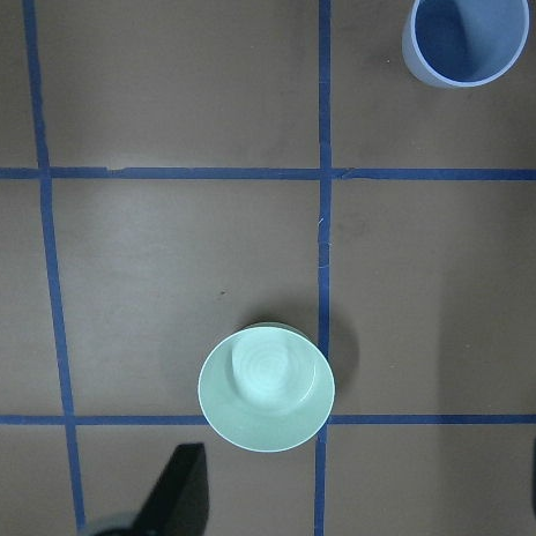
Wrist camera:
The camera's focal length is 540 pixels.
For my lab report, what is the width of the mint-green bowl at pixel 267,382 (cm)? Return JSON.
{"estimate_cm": 11.9}
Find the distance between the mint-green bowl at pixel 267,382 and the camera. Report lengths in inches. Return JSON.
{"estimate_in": 20.4}
